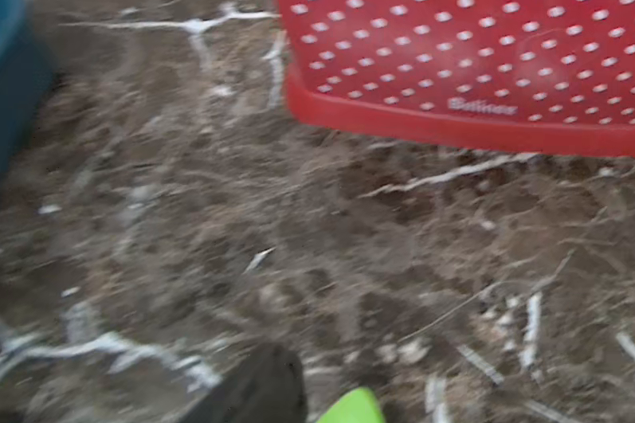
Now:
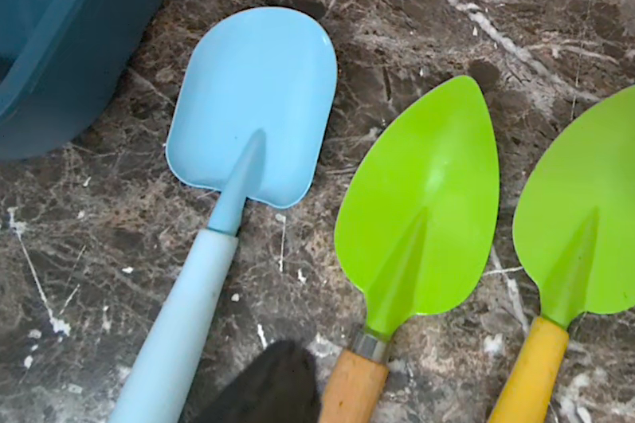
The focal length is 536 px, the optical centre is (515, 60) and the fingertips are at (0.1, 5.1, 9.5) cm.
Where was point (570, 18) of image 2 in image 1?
[290, 341]
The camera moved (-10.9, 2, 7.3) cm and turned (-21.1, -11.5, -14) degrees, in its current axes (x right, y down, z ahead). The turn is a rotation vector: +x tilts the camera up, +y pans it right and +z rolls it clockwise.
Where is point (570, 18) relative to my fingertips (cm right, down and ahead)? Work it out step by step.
In image 1: (290, 341)
Lens distortion: small
With the camera's turn undone = (290, 341) rotated by (21.1, 11.5, 14) degrees = (393, 74)
Disparity in x = 393 − 570 = -177 px
Pixels from centre = 393 − 515 = -122 px
Depth = (focal length × move right − pixels from centre × move ahead) / disparity = (536 × (-10.9) − (-122) × 7.3) / (-177) = (-5842.4 − (-890.6)) / (-177) = -4951.8 / (-177) = 28.0 cm
Right of the camera ≈ 2.9 cm
Down from the camera ≈ -2.0 cm
Offset = (right, down, depth) − fingertips = (2.9, -2.0, 28.0) − (0.1, 5.1, 9.5) = (2.8, -7.1, 18.5) cm
Between the fingers? no
